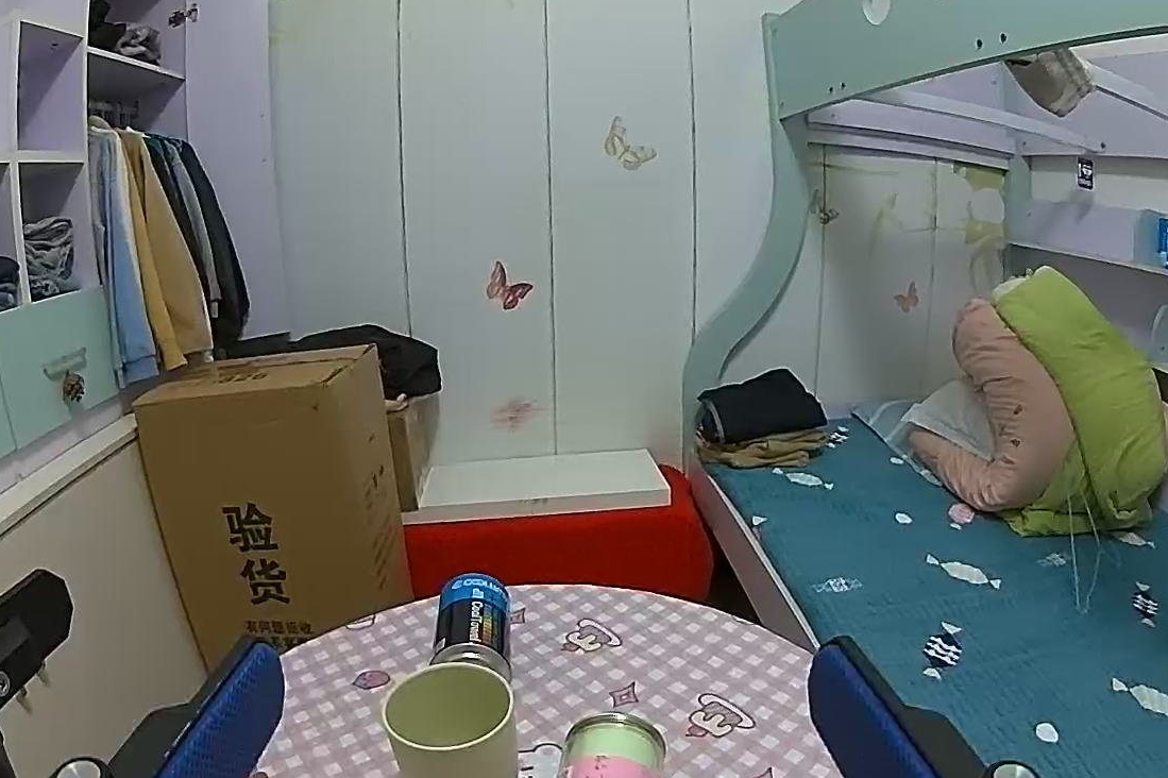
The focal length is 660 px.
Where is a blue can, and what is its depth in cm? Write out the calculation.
Position in the image: (473, 623)
Edges: (437, 621), (508, 629)
Apparent span = sqrt((508 - 437)^2 + (629 - 621)^2) = 71 px
True span: about 5.8 cm
Depth = focal length * true span / apparent span = 660 * 5.8 / 71 = 53.9 cm
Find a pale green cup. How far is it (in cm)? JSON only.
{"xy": [449, 720], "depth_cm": 40.1}
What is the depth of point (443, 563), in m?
1.578
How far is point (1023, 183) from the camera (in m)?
1.578
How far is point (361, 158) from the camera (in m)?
1.586
